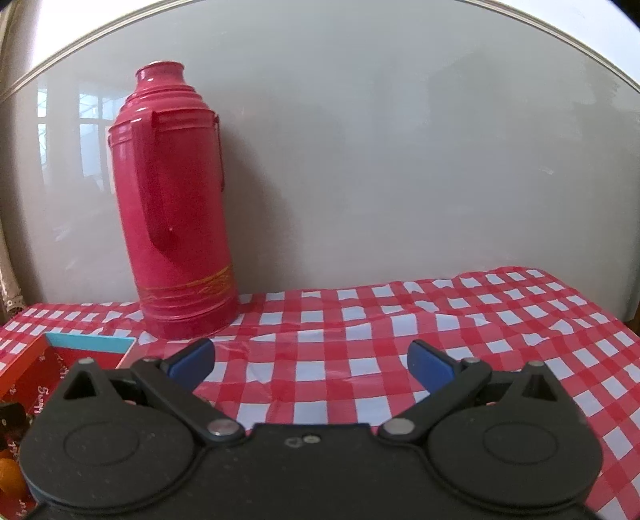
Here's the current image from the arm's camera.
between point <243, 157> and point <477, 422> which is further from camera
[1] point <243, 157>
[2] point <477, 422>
1

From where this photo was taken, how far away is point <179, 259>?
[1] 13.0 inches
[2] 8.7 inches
1

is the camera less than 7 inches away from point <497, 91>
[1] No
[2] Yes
1

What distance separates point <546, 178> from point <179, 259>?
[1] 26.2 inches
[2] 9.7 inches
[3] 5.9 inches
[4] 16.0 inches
1

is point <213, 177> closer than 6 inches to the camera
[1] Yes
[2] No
2

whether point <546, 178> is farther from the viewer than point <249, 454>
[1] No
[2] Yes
2

